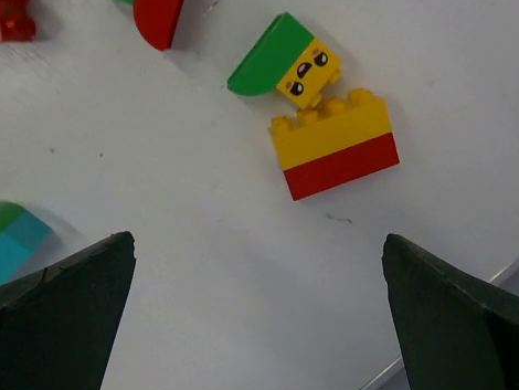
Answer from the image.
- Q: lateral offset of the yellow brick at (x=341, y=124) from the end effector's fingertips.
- right 0.042 m
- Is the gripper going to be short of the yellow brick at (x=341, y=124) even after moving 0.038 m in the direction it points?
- yes
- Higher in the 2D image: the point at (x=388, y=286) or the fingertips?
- the fingertips
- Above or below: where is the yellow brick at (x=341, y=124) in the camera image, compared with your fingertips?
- above
